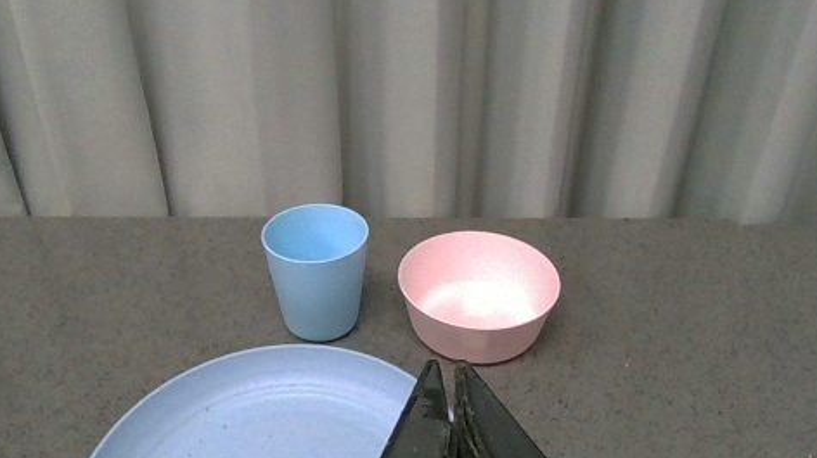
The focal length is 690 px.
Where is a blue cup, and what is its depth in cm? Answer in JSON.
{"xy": [315, 244], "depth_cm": 53.2}
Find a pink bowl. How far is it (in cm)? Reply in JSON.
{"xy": [482, 291], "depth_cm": 55.8}
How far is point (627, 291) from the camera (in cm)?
56.7
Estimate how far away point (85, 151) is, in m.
0.633
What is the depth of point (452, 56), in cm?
59.9
